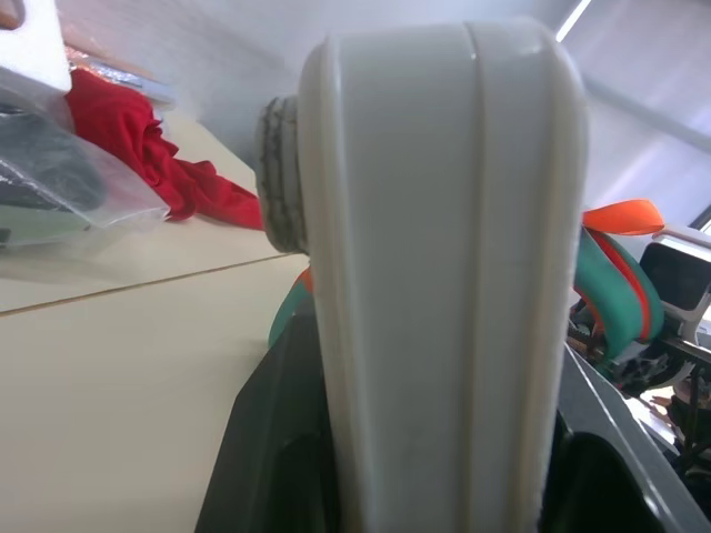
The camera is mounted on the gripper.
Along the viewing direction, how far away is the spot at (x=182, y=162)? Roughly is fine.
44 cm

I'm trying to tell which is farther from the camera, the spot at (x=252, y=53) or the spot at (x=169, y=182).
the spot at (x=252, y=53)

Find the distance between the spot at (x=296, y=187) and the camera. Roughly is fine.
6 cm

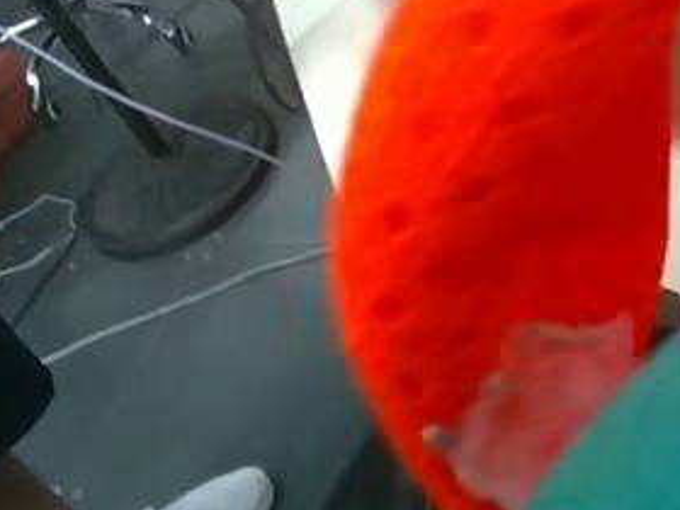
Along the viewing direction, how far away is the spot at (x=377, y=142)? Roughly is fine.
6 cm

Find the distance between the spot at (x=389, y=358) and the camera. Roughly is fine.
6 cm

